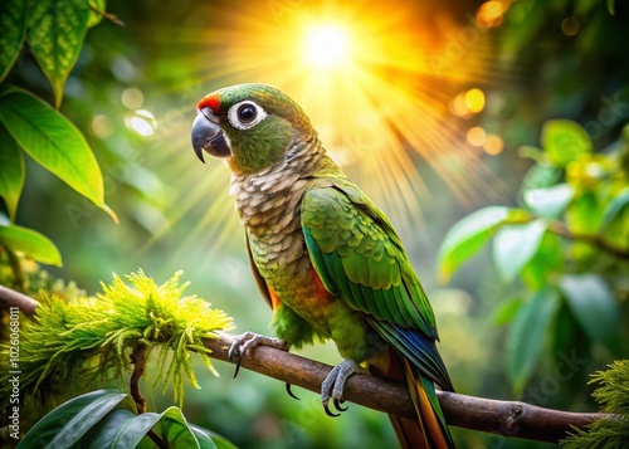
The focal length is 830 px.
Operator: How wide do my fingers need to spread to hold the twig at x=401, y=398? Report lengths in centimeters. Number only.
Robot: 1.4
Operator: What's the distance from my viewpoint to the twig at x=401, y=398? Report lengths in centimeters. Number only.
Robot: 39.8
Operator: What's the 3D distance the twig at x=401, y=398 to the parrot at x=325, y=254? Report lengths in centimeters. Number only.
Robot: 8.1
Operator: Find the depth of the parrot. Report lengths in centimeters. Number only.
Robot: 42.3
